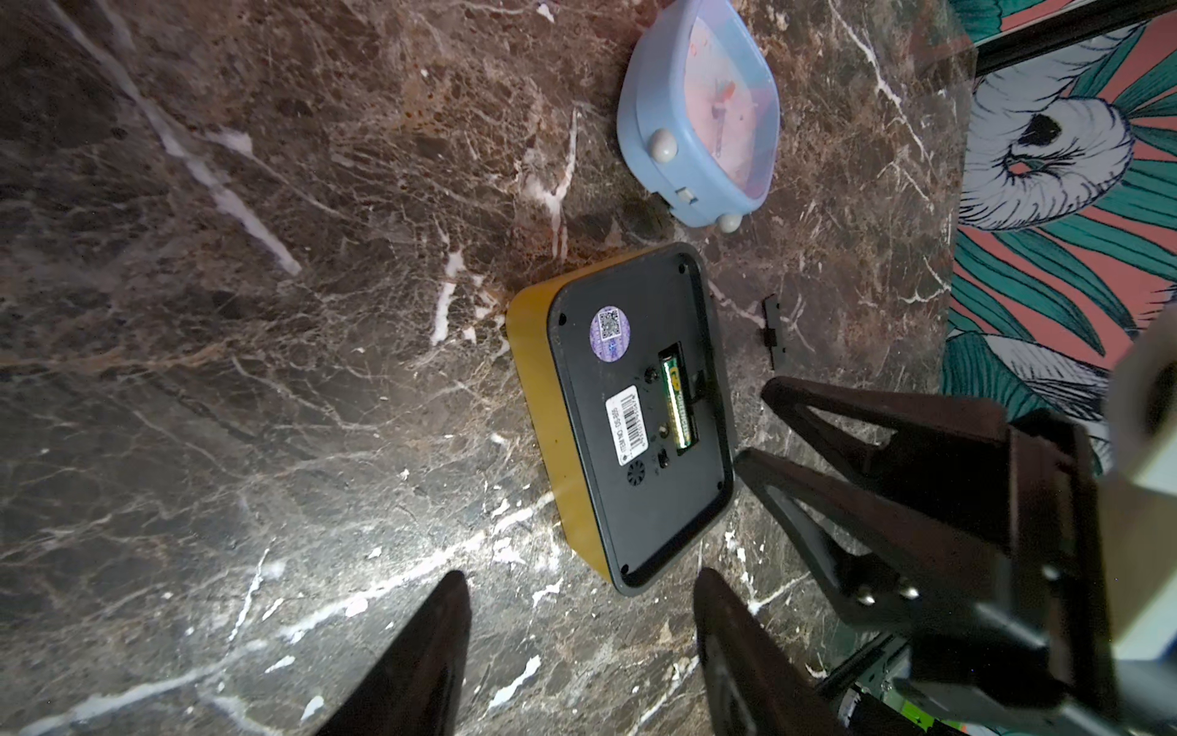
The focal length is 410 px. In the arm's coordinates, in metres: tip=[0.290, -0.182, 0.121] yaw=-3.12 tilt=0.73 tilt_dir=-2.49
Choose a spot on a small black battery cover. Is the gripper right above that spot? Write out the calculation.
Small black battery cover: at (773, 332)
Where the gripper would land: (434, 467)
Offset right in the picture: about 0.256 m
Offset up in the picture: about 0.053 m
Picture right, in the arm's axes = (cos(yaw), sin(yaw)) = (cos(-3.12), sin(-3.12)) = (-1.000, -0.022)
Picture up, in the arm's axes = (-sin(yaw), cos(yaw)) = (0.022, -1.000)
Move = offset right * picture right + offset up * picture up = 0.256 * (-1.000, -0.022) + 0.053 * (0.022, -1.000) = (-0.255, -0.059) m
Goal = tip + move = (0.290, -0.182) + (-0.255, -0.059) = (0.035, -0.241) m
Length of the move = sqrt((-0.255)^2 + (-0.059)^2) = 0.262 m
Lined up (within 0.02 m)? 0.262 >= 0.02, so no
